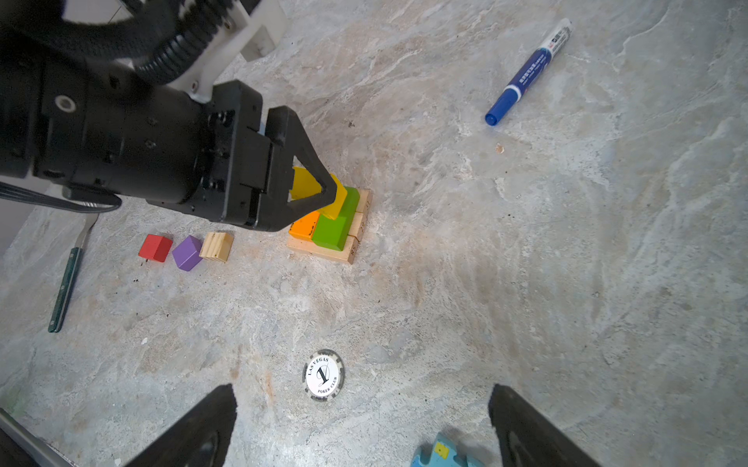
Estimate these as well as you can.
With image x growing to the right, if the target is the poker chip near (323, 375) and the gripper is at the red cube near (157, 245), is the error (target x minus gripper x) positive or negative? positive
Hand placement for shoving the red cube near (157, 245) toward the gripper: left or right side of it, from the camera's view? left
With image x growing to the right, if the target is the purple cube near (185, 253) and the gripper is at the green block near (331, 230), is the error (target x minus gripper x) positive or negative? negative
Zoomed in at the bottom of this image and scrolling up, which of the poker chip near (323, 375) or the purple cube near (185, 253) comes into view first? the poker chip
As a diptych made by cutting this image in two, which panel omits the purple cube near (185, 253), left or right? right
